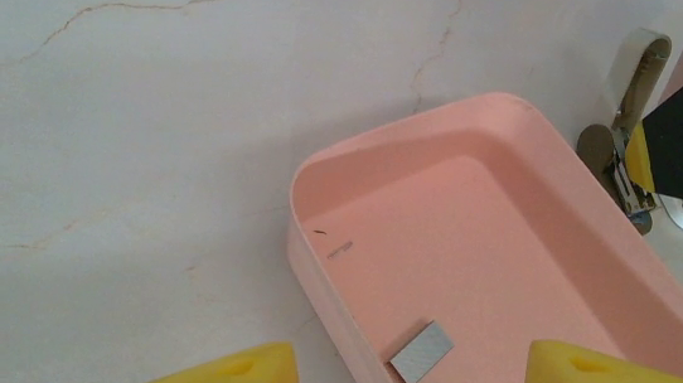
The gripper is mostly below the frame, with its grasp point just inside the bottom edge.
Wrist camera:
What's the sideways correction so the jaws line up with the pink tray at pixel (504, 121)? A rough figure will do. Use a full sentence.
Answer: Lining my fingers up with the pink tray takes a sideways move of 0.04 m to the right.
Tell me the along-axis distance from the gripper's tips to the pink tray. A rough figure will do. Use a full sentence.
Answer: The pink tray lies ahead of the gripper tips, along the gripper axis, by 0.16 m.
